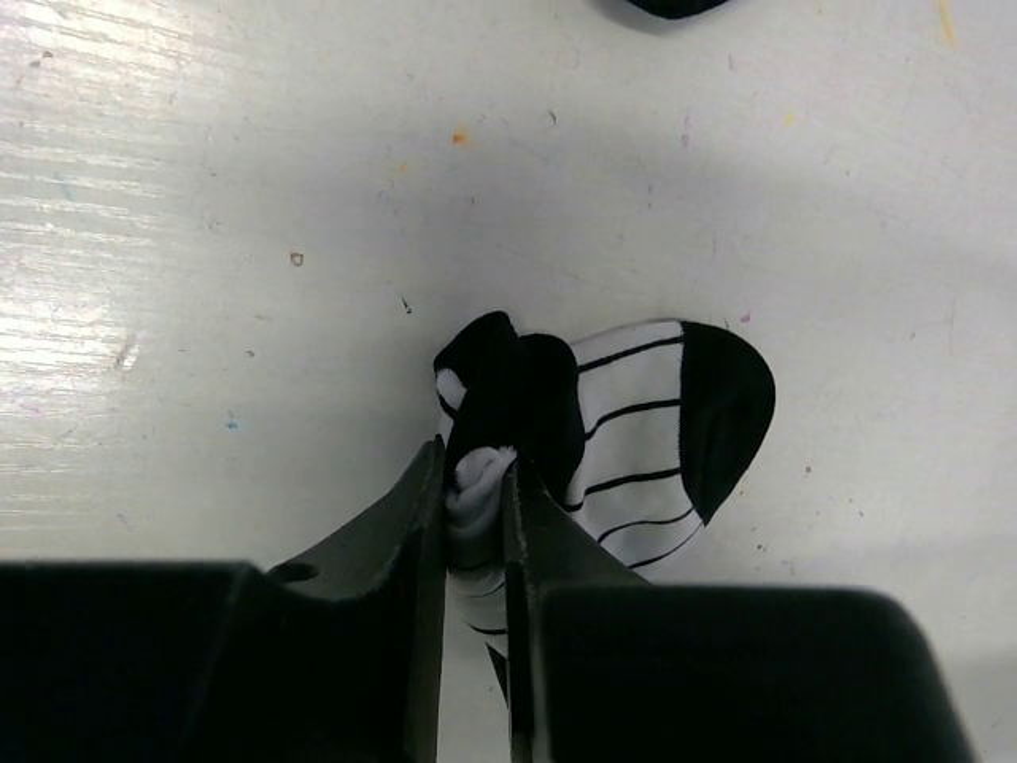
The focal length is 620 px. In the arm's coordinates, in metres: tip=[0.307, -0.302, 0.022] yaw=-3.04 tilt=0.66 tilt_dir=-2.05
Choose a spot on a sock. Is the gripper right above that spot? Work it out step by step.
Sock: pixel (641, 422)
Where the gripper would land: (464, 438)
Error right in the image ~ 0.048 m
Error up in the image ~ 0.000 m
Image right, in the arm's axes = (cos(yaw), sin(yaw)) = (cos(-3.04), sin(-3.04)) = (-0.995, -0.101)
Image up, in the arm's axes = (-sin(yaw), cos(yaw)) = (0.101, -0.995)
Move = error right * image right + error up * image up = 0.048 * (-0.995, -0.101) + 0.000 * (0.101, -0.995) = (-0.048, -0.005) m
Target = tip + move = (0.307, -0.302) + (-0.048, -0.005) = (0.259, -0.307) m
Distance to move = sqrt((-0.048)**2 + (-0.005)**2) = 0.048 m
Lined up (within 0.02 m)? 0.048 >= 0.02, so no
